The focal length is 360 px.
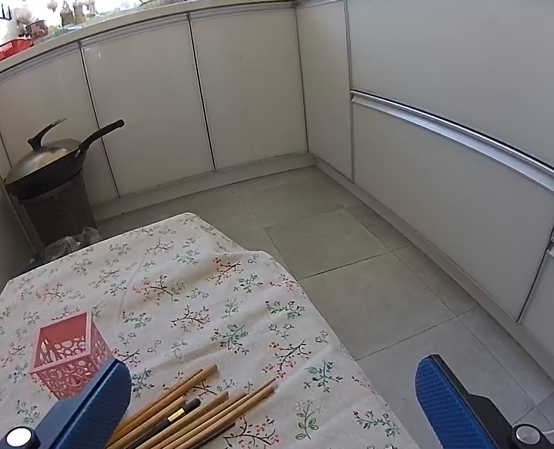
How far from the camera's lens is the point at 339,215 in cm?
120.0

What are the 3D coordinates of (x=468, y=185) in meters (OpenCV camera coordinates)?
(0.406, -0.092, 0.675)

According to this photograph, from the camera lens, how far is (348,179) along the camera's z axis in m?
1.275

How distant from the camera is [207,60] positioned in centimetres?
121.1

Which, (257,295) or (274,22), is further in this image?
(274,22)

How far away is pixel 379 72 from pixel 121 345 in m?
0.870

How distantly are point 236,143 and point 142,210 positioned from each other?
1.544ft

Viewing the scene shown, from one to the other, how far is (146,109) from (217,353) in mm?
1087

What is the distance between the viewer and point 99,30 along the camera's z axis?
1.015m

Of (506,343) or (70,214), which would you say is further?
(70,214)

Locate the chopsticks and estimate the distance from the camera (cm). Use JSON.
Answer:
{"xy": [177, 430], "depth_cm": 31.7}

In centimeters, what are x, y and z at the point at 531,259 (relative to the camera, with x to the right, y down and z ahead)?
(47.6, 5.2, 53.8)

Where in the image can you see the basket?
(68,352)

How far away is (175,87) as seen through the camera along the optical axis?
3.994ft

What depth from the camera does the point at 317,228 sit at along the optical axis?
45.01 inches

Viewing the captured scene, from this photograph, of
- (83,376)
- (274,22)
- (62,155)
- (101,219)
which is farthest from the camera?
(101,219)

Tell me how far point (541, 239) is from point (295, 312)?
46.1cm

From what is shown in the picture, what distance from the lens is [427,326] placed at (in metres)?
0.735

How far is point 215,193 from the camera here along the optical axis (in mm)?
1448
